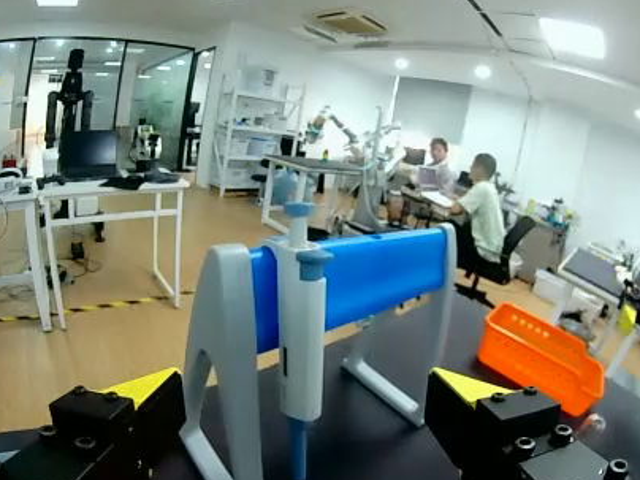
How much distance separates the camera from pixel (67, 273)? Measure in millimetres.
~1850 mm

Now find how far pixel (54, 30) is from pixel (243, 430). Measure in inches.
~231.9 in

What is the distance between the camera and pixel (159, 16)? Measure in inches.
~146.6 in

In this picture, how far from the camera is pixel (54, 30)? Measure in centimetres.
~310.7 cm

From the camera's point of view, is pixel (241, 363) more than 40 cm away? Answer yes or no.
No

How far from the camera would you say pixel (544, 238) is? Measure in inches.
~130.5 in

